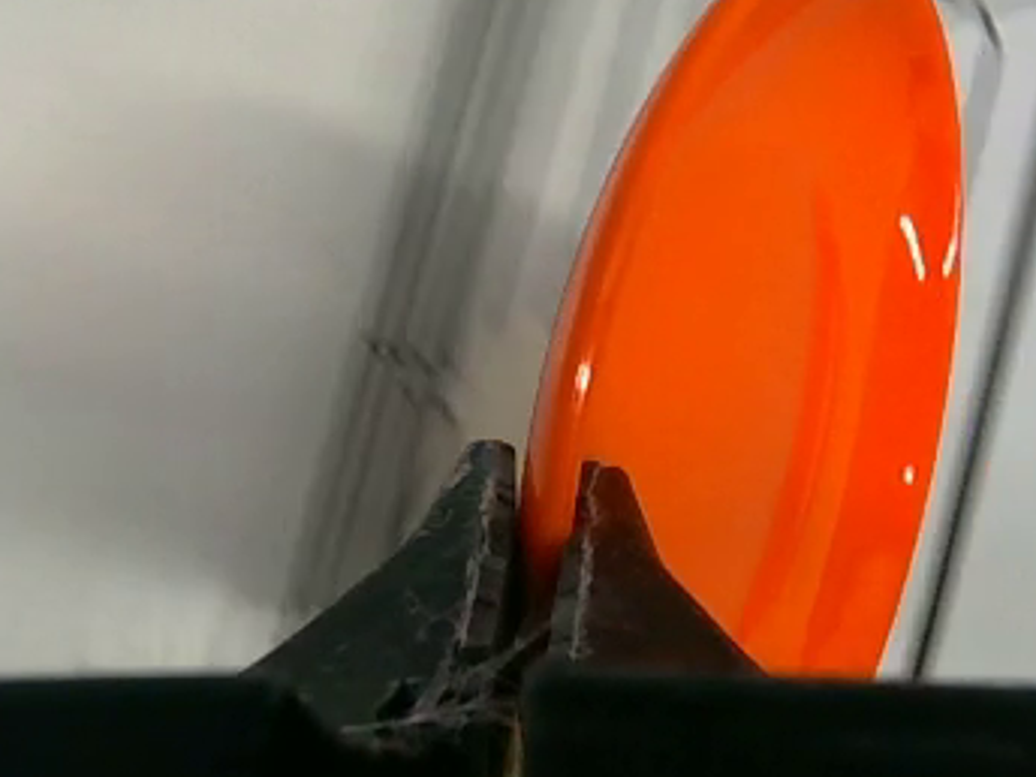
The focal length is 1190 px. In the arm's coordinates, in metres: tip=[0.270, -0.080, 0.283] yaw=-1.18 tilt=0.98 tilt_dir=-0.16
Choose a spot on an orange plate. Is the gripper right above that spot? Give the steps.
Orange plate: pixel (796, 311)
Going straight down, the gripper lands at: (46, 332)
Offset right in the image: about 0.070 m
Offset up in the image: about 0.018 m
Image right, in the arm's axes = (cos(yaw), sin(yaw)) = (cos(-1.18), sin(-1.18)) = (0.381, -0.925)
Image up, in the arm's axes = (-sin(yaw), cos(yaw)) = (0.925, 0.381)
Move = offset right * image right + offset up * image up = 0.070 * (0.381, -0.925) + 0.018 * (0.925, 0.381) = (0.043, -0.058) m
New position = tip + move = (0.270, -0.080) + (0.043, -0.058) = (0.313, -0.138) m
Length of the move = sqrt(0.043^2 + (-0.058)^2) = 0.072 m
Lined up (within 0.02 m)? 0.072 >= 0.02, so no
